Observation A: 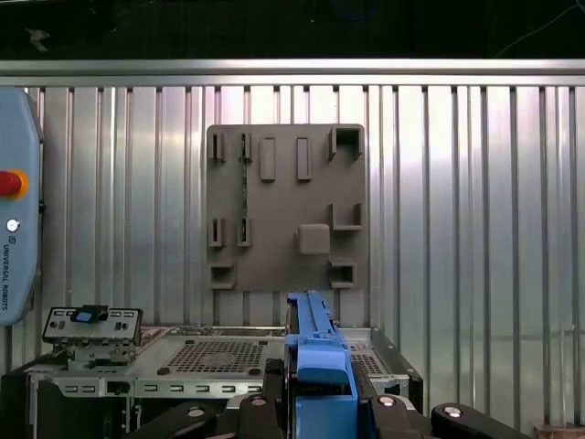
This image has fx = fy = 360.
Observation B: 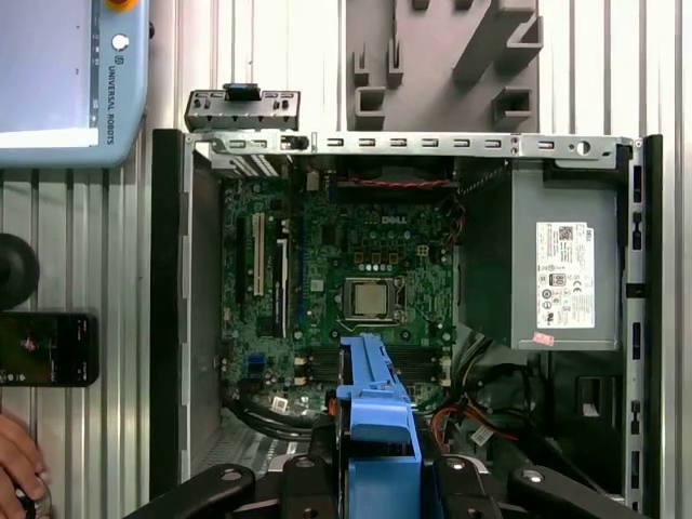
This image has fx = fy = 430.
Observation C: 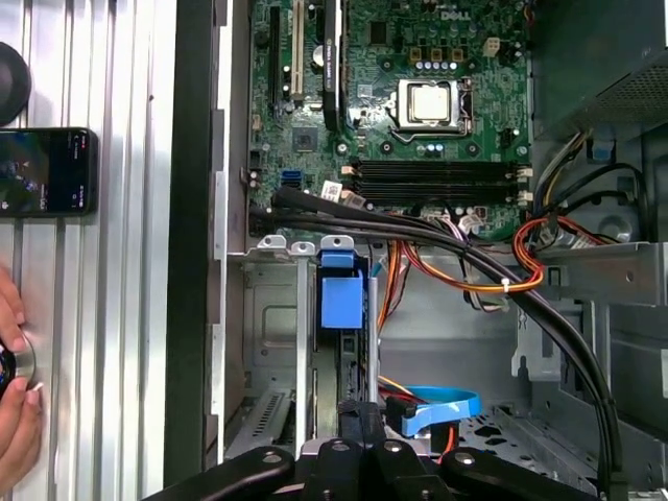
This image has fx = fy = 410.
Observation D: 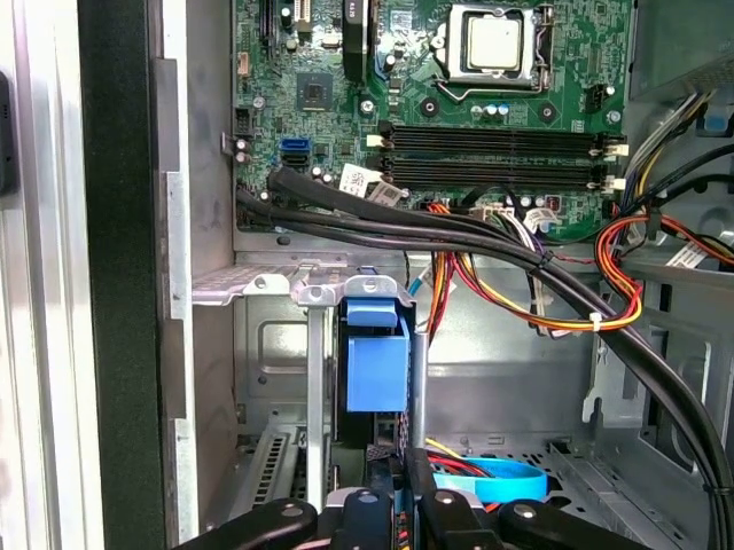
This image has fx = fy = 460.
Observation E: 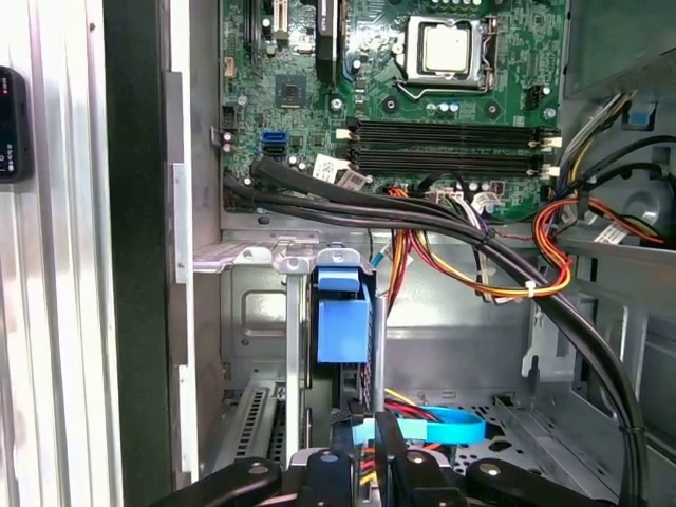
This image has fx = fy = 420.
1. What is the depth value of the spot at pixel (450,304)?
33.9 cm
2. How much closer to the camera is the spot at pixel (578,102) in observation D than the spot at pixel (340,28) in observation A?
99.2 cm
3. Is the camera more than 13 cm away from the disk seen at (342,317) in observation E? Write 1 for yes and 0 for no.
1
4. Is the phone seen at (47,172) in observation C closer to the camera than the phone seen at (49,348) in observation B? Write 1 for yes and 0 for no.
1
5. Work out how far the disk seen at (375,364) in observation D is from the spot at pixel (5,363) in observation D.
29.4 cm
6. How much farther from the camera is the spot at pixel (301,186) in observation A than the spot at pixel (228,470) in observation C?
37.2 cm
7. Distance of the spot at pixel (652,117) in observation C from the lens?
31.9 cm
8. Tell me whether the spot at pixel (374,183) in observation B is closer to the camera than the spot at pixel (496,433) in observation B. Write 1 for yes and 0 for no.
1
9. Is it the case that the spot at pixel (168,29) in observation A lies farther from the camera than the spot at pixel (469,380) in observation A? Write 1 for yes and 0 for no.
1
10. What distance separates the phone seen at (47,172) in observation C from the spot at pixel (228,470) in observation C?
37.6 cm
